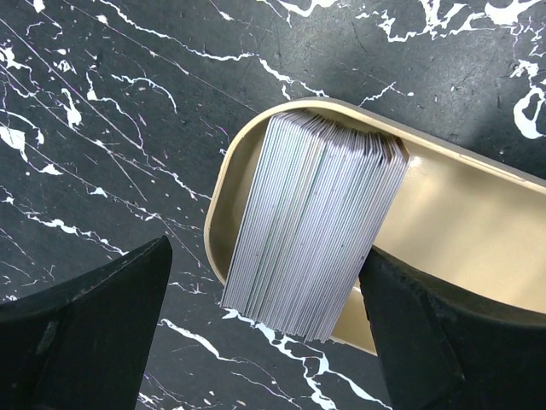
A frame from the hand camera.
- camera-to-spot at pixel (107, 288) distance: 9.3 cm
- closest between the spot at pixel (288, 38) and the spot at pixel (50, 282): the spot at pixel (288, 38)
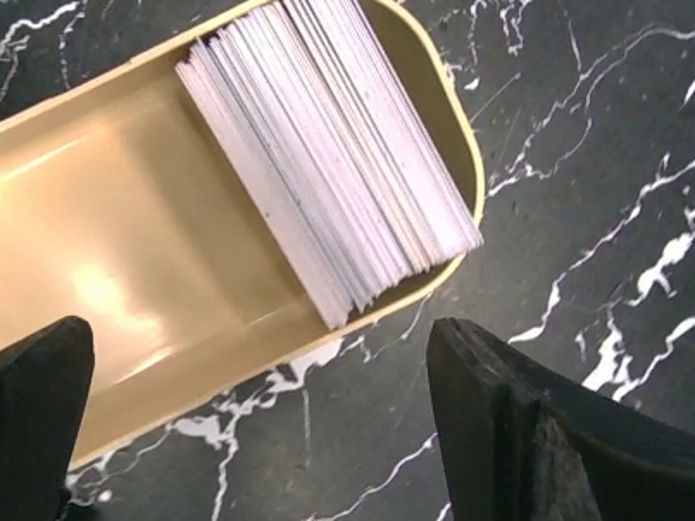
- camera-to-spot at pixel (661, 373) distance: 27.9 cm
- closest between the spot at pixel (38, 354) and the spot at pixel (461, 18): the spot at pixel (38, 354)
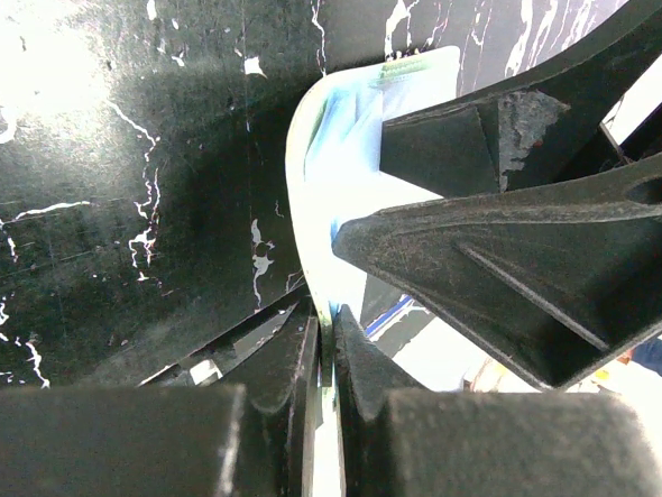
- camera-to-spot at pixel (187, 323) distance: 15.6 cm
- closest between the spot at pixel (276, 346) and the spot at pixel (176, 157): the spot at pixel (276, 346)
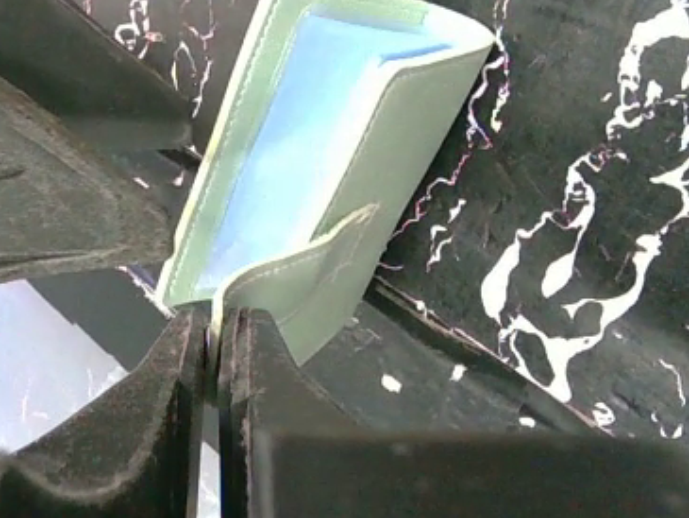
- camera-to-spot at pixel (25, 295) distance: 42.6 cm
- closest between the spot at pixel (565, 231) and the spot at pixel (189, 46): the spot at pixel (565, 231)
